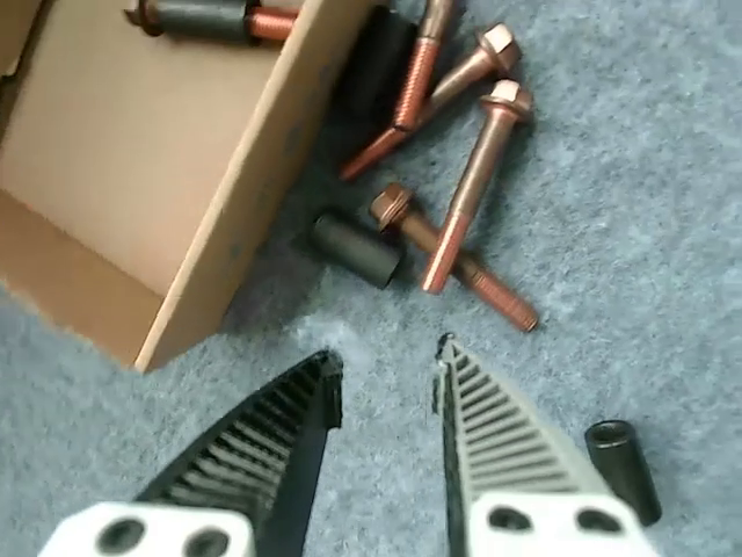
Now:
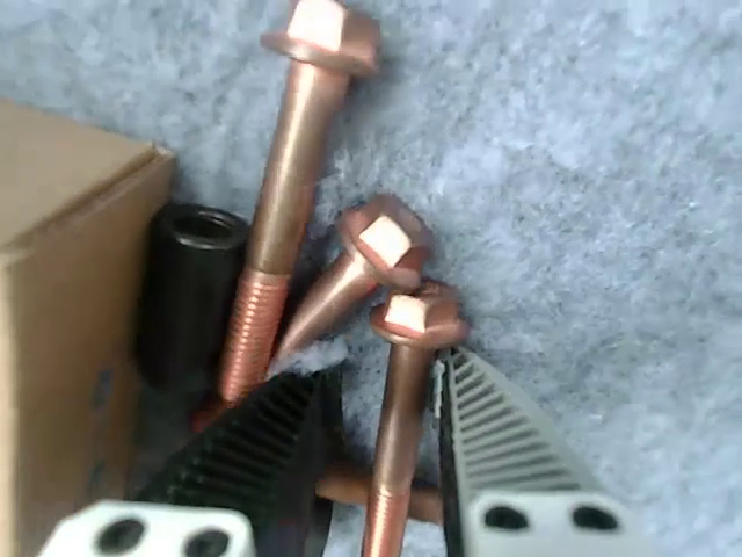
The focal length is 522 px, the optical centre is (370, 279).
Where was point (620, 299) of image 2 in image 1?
[626, 136]
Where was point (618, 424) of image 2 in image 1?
[615, 243]
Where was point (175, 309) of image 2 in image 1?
[363, 59]
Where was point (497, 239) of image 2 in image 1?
[553, 76]
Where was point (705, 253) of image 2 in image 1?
[683, 111]
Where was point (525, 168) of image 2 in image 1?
[577, 32]
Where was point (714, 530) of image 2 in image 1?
[687, 380]
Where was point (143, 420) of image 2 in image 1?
[302, 167]
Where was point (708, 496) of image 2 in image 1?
[682, 337]
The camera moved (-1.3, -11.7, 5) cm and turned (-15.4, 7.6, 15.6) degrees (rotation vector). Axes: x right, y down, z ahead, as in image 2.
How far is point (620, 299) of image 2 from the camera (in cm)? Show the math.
Match in image 1: (626, 136)
Lens distortion: small
With the camera's turn undone = (626, 136) rotated by (15.4, -7.6, -15.6) degrees = (503, -80)
Disparity in y = -80 − 299 = -379 px
Pixels from centre = -80 − 279 = -359 px
Depth = (focal length × move down − pixels from centre × move ahead) / disparity = (522 × (-11.7) − (-359) × 5) / (-379) = (-6107.4 − (-1795)) / (-379) = -4312.4 / (-379) = 11.4 cm
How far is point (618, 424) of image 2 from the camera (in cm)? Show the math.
Match in image 1: (615, 243)
Lens distortion: small
With the camera's turn undone = (615, 243) rotated by (15.4, -7.6, -15.6) degrees = (512, 45)
Disparity in y = 45 − 424 = -379 px
Pixels from centre = 45 − 279 = -234 px
Depth = (focal length × move down − pixels from centre × move ahead) / disparity = (522 × (-11.7) − (-234) × 5) / (-379) = (-6107.4 − (-1170)) / (-379) = -4937.4 / (-379) = 13.0 cm
